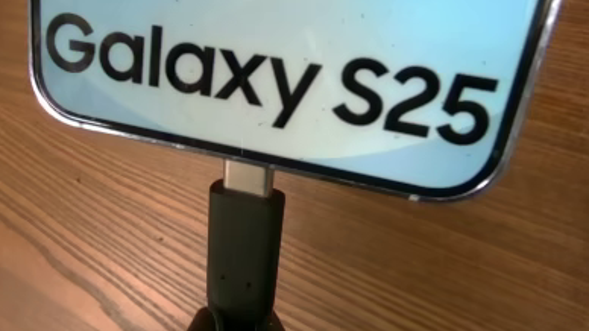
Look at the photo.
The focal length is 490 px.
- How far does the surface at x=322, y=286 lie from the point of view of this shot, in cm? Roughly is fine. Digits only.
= 34
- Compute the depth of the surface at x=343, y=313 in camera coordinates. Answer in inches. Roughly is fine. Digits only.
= 13
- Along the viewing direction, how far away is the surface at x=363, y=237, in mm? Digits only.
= 328
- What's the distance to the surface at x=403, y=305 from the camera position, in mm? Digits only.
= 319
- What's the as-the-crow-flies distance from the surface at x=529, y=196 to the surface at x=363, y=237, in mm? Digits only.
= 98
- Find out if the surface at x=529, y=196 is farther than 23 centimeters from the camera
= Yep
